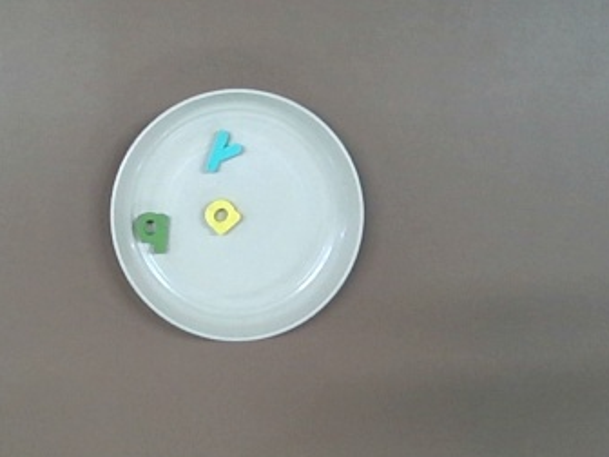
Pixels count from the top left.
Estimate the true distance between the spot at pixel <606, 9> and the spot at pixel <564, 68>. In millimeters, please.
53 millimeters.
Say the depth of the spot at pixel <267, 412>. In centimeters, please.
59.4 centimeters.
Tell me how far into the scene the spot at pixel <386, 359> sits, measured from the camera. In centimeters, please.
60.2 centimeters.
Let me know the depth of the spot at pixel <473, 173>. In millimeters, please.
594 millimeters.
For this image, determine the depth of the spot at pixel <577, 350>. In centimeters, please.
62.1 centimeters.
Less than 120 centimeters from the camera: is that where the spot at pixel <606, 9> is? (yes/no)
Yes.
